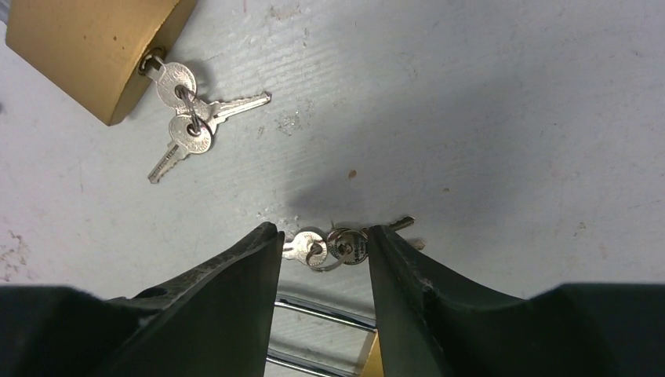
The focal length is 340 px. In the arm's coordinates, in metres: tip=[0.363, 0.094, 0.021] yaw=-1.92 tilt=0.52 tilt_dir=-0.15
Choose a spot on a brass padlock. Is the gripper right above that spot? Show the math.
Brass padlock: pixel (84, 39)
Where the gripper would land: (327, 214)
Gap right in the image ≈ -0.091 m
Gap up in the image ≈ 0.077 m
Image right, in the arm's axes = (cos(yaw), sin(yaw)) = (cos(-1.92), sin(-1.92)) = (-0.342, -0.940)
Image up, in the arm's axes = (-sin(yaw), cos(yaw)) = (0.940, -0.342)
Move = gap right × image right + gap up × image up = -0.091 × (-0.342, -0.940) + 0.077 × (0.940, -0.342) = (0.104, 0.059) m
Goal = tip + move = (0.363, 0.094) + (0.104, 0.059) = (0.467, 0.153) m
Length of the move = √(0.104² + 0.059²) = 0.120 m
Lined up (within 0.02 m)? 0.120 ≥ 0.02, so no
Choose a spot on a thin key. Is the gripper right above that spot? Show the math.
Thin key: pixel (225, 109)
Where the gripper would land: (327, 214)
Gap right in the image ≈ -0.044 m
Gap up in the image ≈ 0.049 m
Image right, in the arm's axes = (cos(yaw), sin(yaw)) = (cos(-1.92), sin(-1.92)) = (-0.342, -0.940)
Image up, in the arm's axes = (-sin(yaw), cos(yaw)) = (0.940, -0.342)
Move = gap right × image right + gap up × image up = -0.044 × (-0.342, -0.940) + 0.049 × (0.940, -0.342) = (0.061, 0.025) m
Goal = tip + move = (0.363, 0.094) + (0.061, 0.025) = (0.424, 0.119) m
Length of the move = √(0.061² + 0.025²) = 0.066 m
Lined up (within 0.02 m)? 0.066 ≥ 0.02, so no
